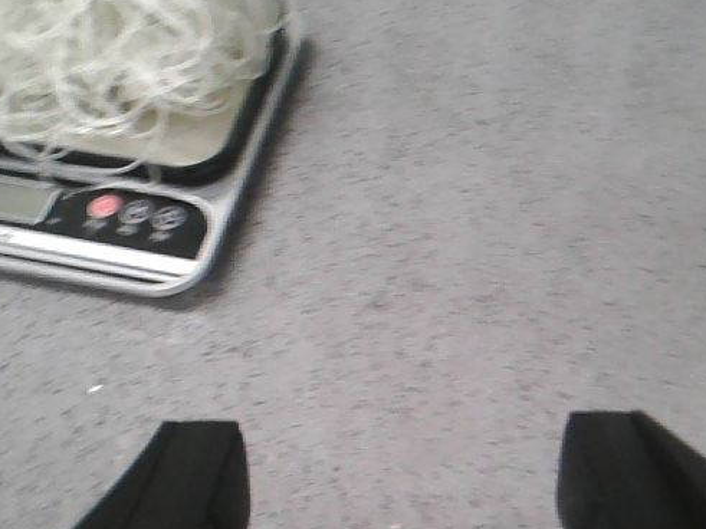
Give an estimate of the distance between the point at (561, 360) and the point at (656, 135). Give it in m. Just about 0.157 metres.
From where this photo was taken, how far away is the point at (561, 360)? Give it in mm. Somewhere near 297 millimetres.
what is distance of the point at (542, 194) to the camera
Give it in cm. Close to 35.3 centimetres.
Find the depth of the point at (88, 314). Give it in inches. 12.2 inches.
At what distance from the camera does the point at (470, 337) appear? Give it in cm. 30.4 centimetres or so.
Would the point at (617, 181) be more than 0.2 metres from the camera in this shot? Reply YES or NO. YES
